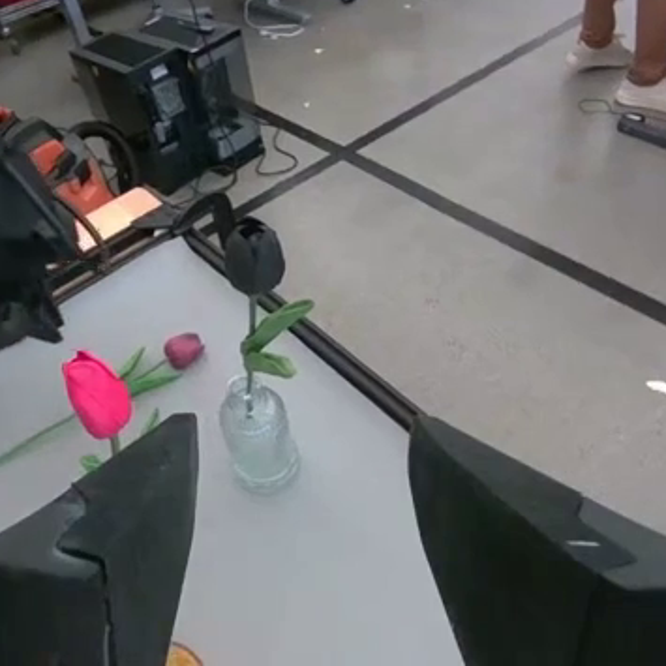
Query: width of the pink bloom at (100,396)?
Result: 27 millimeters
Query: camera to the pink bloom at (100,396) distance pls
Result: 293 millimeters
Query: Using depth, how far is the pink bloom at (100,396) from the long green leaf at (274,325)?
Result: 139 millimeters
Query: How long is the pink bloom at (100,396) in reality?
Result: 43 millimeters
